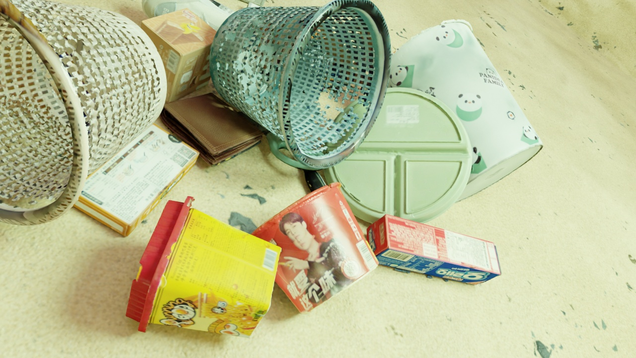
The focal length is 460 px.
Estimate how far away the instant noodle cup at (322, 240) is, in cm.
53.9
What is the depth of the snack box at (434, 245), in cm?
67.7
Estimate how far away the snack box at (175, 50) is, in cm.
67.5
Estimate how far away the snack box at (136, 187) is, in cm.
55.6
